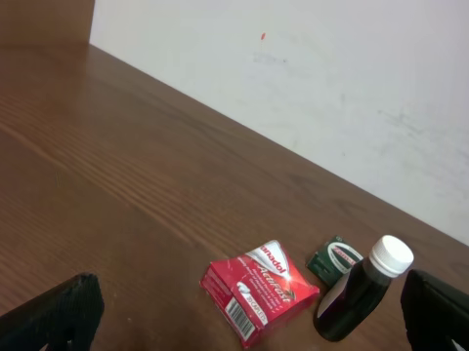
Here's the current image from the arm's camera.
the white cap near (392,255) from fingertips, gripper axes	4.7 inches right, then 3.9 inches down, then 5.2 inches forward
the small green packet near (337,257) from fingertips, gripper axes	4.2 inches right, then 6.7 inches down, then 8.5 inches forward
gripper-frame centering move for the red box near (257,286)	0.4 inches right, then 5.2 inches down
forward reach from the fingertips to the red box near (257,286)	5.2 inches
